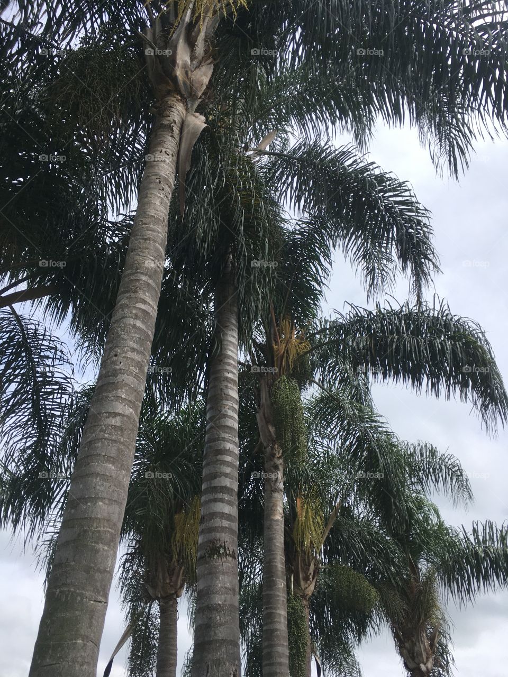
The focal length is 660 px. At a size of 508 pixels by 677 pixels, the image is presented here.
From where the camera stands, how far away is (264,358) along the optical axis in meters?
10.5

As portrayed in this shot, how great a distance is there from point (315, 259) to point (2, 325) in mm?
5022

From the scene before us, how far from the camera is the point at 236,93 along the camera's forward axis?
8.56m

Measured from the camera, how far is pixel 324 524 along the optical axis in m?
12.0

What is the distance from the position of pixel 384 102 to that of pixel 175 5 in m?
2.95

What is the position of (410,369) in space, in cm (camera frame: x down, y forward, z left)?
(47, 980, -233)

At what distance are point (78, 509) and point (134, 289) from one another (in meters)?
1.83

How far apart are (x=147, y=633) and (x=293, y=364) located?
7.12 m

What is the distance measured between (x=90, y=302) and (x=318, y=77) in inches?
201

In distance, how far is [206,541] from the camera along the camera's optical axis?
6590 mm

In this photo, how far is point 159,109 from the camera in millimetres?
6785

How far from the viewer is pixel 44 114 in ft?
25.4

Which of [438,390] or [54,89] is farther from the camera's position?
[438,390]

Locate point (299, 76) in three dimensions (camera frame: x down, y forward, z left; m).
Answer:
(-4.44, 11.20, -0.78)

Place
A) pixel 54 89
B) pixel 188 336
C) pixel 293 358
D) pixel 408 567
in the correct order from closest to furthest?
pixel 54 89
pixel 188 336
pixel 293 358
pixel 408 567

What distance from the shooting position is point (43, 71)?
25.5 ft

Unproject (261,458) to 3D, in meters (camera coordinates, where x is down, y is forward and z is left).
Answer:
(2.03, 11.14, -0.12)

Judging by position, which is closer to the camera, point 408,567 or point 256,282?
point 256,282

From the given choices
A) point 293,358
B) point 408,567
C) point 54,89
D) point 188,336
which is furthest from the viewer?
point 408,567

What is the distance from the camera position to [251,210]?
838 cm

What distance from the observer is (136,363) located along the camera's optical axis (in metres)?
4.77

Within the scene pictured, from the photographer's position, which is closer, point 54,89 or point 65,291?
point 54,89

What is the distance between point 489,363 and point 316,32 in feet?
16.8
